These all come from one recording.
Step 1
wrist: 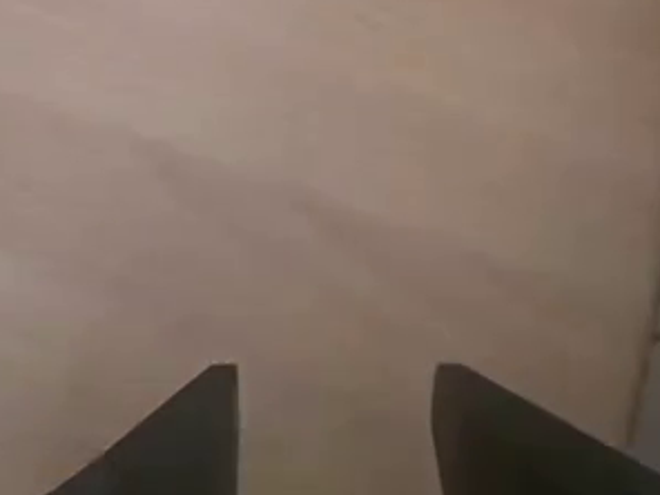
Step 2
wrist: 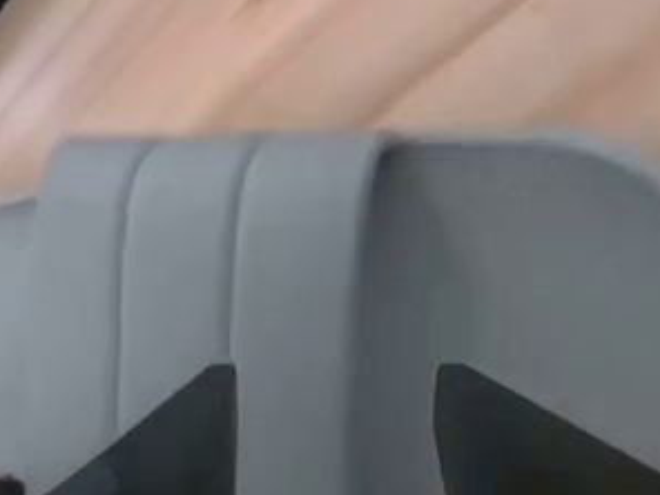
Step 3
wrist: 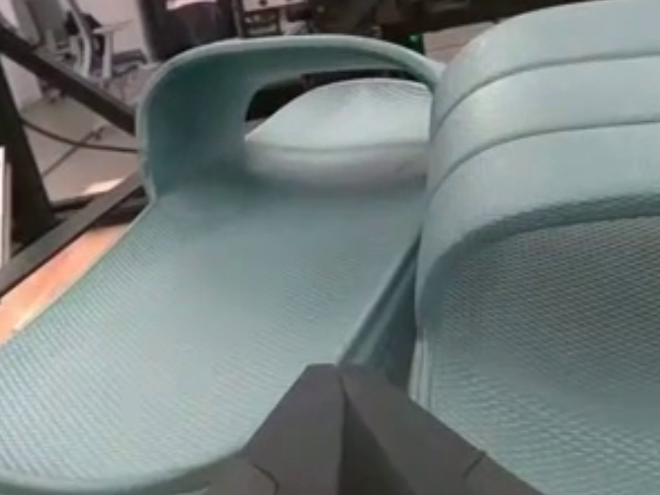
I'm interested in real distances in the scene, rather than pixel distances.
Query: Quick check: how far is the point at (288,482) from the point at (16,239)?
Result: Approx. 0.767 m.
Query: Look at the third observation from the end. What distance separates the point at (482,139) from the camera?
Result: Approx. 0.142 m.
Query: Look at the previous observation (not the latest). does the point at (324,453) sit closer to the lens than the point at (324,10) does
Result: Yes.
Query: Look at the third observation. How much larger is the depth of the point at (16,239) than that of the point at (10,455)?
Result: Approx. 0.613 m.
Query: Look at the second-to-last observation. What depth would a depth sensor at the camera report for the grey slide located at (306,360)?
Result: Approx. 0.136 m.
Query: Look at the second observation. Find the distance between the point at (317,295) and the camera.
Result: Approx. 0.136 m.
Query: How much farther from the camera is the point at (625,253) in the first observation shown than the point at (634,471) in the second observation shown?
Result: 0.072 m.
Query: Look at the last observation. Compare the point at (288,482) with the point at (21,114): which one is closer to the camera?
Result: The point at (288,482).
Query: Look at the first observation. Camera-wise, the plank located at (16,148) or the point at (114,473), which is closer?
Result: The point at (114,473).
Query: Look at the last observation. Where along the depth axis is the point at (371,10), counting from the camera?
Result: Approx. 0.519 m.
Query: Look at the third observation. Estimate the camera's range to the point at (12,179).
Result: Approx. 0.750 m.
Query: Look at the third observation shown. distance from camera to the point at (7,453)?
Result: Approx. 0.146 m.
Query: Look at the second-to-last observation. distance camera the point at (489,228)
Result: Approx. 0.157 m.
